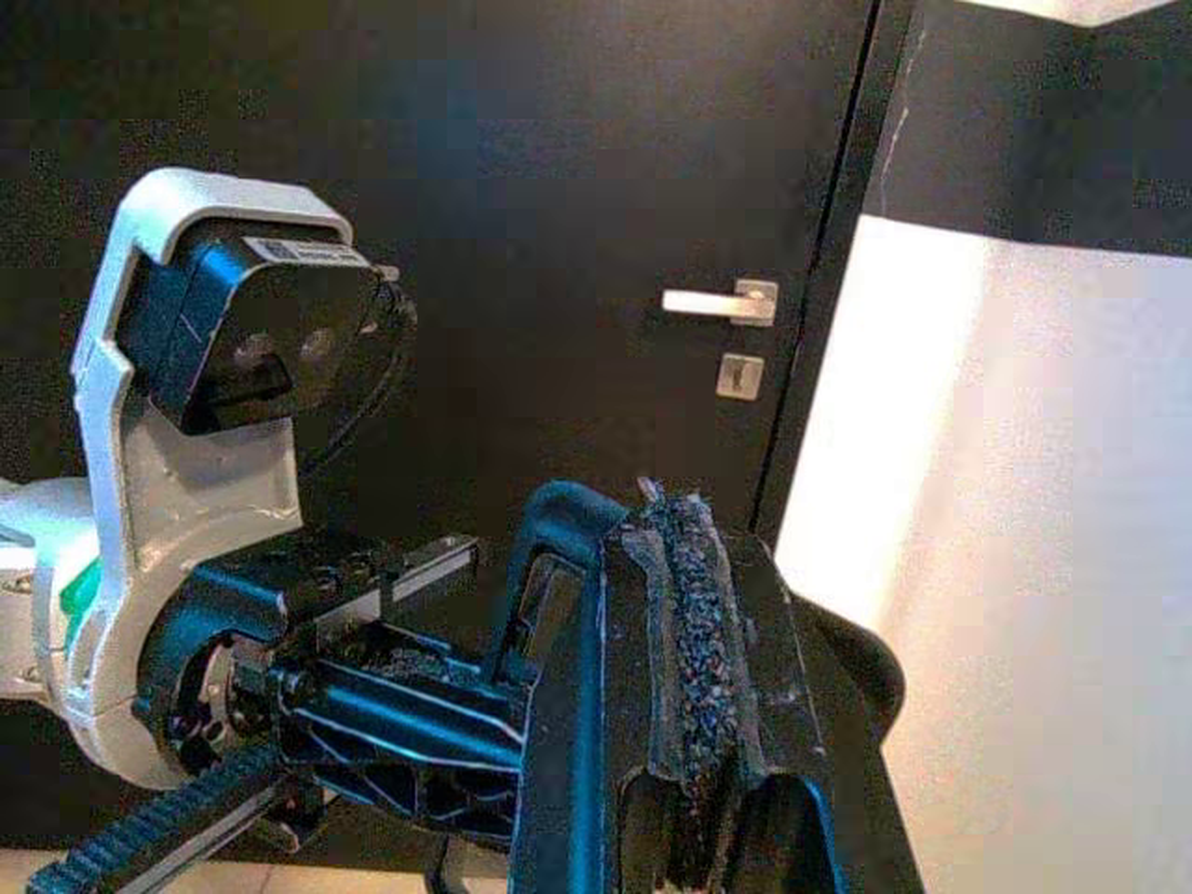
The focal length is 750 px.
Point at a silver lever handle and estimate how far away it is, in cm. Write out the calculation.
Location: (755, 302)
Endpoints: (663, 295), (775, 304)
Apparent size = sqrt((775 - 663)^2 + (304 - 295)^2) = 112 px
Physical size ≈ 12.8 cm
Depth = focal length * physical size / apparent size = 750 * 12.8 / 112 = 85.7 cm
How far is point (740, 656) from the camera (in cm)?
7.7
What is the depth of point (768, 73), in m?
0.80
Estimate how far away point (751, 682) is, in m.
0.07
